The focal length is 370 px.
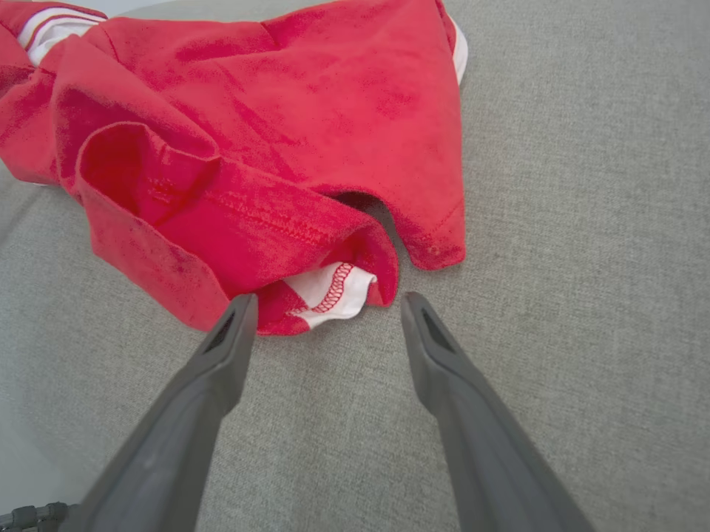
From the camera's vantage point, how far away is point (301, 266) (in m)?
0.128

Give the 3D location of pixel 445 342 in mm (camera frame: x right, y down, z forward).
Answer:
(22, 19, 91)

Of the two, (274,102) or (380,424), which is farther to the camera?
(274,102)

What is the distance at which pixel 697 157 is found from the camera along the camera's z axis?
152 mm

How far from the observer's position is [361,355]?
0.141 meters

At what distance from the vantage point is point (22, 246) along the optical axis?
217 mm

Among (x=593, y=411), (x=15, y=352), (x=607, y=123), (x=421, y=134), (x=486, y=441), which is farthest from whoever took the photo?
(x=15, y=352)

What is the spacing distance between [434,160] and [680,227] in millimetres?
97

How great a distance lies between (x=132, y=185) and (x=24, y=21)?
0.327 metres

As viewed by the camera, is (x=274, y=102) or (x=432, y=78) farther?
(x=274, y=102)

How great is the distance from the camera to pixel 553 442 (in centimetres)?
11.6

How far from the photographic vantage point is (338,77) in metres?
0.170

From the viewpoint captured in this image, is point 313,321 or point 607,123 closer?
point 313,321

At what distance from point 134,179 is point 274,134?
6.3 cm

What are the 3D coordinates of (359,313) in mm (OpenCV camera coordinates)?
(1, 19, 148)

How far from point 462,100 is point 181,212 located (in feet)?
0.499

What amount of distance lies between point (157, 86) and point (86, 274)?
111 mm

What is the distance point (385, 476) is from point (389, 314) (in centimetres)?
5.7

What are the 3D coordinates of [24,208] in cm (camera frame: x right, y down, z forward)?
(-22.7, -3.9, 23.2)

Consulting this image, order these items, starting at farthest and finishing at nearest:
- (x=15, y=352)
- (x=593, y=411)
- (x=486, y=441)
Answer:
1. (x=15, y=352)
2. (x=593, y=411)
3. (x=486, y=441)

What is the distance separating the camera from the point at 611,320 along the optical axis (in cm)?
12.8

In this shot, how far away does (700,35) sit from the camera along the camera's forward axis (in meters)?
0.198

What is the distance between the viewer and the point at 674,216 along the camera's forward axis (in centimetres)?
14.1
